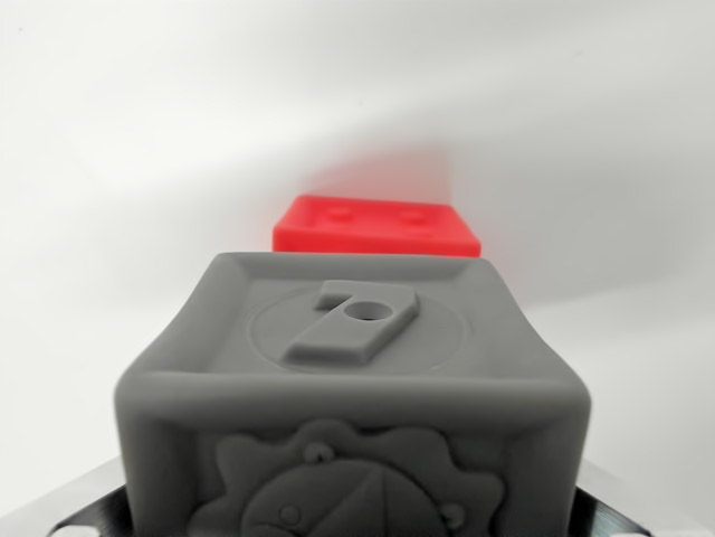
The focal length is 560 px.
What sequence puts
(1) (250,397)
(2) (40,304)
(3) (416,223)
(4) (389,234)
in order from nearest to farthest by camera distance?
(1) (250,397), (4) (389,234), (3) (416,223), (2) (40,304)

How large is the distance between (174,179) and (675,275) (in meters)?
0.175

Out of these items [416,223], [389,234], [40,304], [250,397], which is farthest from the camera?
[40,304]

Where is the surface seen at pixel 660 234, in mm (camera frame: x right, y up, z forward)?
(100, 12, 194)

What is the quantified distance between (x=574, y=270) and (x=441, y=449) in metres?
0.143

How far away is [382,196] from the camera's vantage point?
0.191 meters

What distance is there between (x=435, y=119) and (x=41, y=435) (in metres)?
0.189

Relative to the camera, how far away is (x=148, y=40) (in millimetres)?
177

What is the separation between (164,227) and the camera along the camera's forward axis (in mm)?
195

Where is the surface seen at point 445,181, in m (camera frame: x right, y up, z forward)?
(0.026, 0.030, 0.189)

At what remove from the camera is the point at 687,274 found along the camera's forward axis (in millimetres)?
198

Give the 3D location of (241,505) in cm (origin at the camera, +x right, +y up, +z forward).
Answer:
(-1.6, -3.0, 7.4)

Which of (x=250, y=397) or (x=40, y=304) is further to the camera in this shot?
(x=40, y=304)

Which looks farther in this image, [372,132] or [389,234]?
[372,132]

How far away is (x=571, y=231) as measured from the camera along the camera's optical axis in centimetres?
19.4

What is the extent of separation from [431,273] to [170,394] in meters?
0.053

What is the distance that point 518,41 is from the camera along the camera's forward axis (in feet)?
0.578

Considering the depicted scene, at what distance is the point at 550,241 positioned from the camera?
7.67 inches

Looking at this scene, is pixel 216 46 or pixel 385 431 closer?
pixel 385 431

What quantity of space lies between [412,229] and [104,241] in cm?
11.0

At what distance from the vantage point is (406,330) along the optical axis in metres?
0.086

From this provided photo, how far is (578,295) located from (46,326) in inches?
7.51

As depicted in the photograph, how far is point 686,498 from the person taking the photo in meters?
0.226
